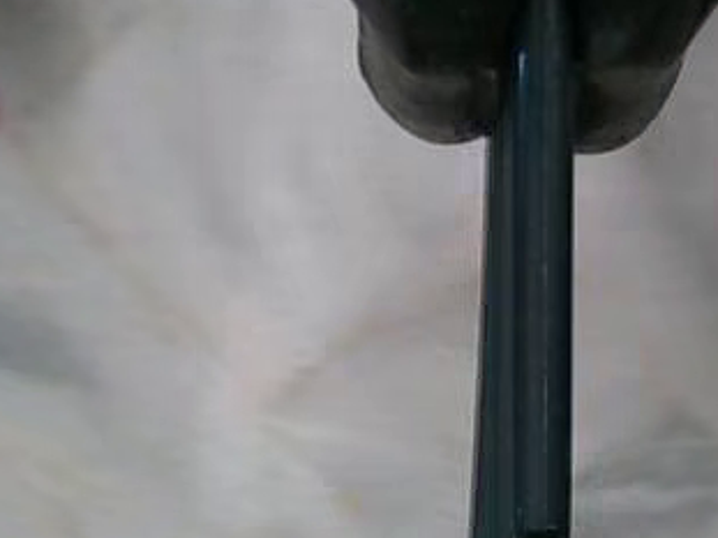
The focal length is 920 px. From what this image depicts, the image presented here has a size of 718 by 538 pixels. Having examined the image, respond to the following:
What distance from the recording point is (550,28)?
70mm

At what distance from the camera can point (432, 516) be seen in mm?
686

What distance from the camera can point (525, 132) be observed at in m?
0.07

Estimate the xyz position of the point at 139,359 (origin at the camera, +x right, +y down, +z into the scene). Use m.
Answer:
(-0.161, 0.066, 0.723)

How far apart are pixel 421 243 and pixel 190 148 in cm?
18.0

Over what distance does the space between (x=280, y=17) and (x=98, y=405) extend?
1.088 feet

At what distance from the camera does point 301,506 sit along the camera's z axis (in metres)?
0.71

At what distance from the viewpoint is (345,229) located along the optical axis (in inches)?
26.14

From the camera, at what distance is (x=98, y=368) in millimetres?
736

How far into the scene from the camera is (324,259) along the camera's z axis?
2.199ft

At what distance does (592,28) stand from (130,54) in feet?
2.08

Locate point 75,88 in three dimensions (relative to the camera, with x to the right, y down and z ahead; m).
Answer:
(-0.200, -0.130, 0.681)

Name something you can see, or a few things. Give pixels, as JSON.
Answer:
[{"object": "thin dark hanger", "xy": [529, 400]}]

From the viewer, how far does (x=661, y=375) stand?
24.62 inches

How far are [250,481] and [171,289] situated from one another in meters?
0.16
